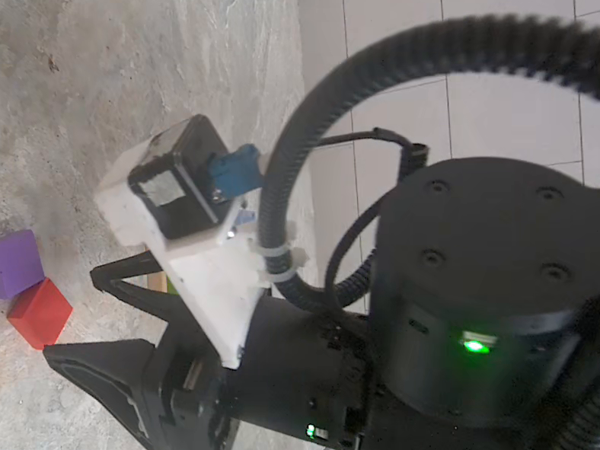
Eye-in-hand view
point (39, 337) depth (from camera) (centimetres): 26.5
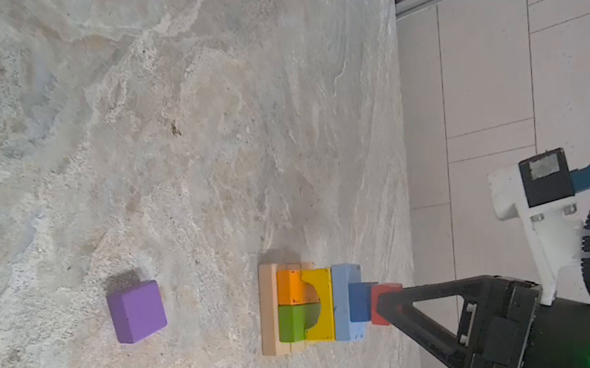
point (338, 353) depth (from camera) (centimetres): 51.4
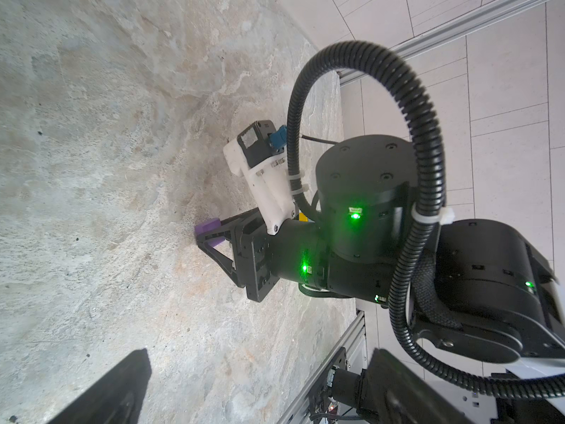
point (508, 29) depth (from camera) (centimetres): 65.6
